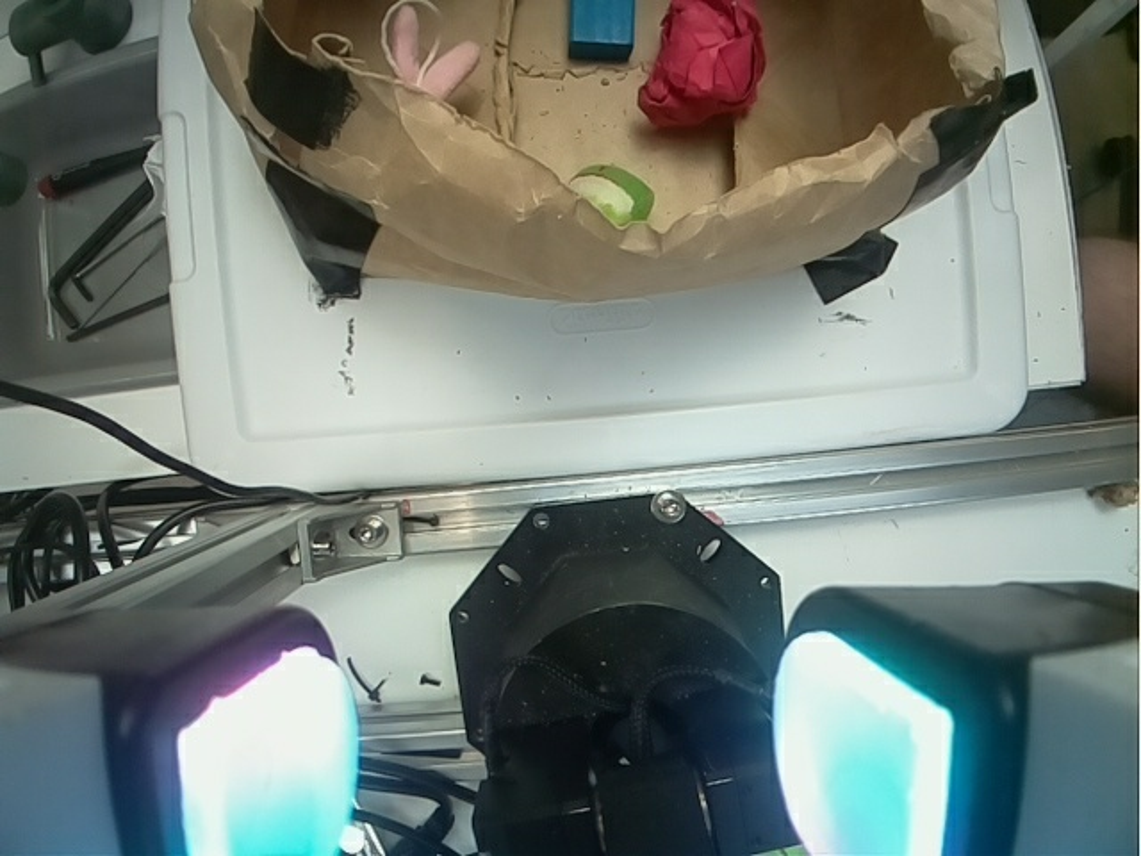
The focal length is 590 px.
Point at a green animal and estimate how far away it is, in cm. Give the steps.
Location: (615, 195)
Edges: (589, 168), (646, 219)
Span in the image = sqrt((646 - 589)**2 + (219 - 168)**2) = 76 px
Real span ~ 3.5 cm
Depth = focal length * real span / span in the image = 590 * 3.5 / 76 = 27.2 cm
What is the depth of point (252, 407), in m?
0.279
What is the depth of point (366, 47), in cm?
27.9
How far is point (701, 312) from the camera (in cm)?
27.8
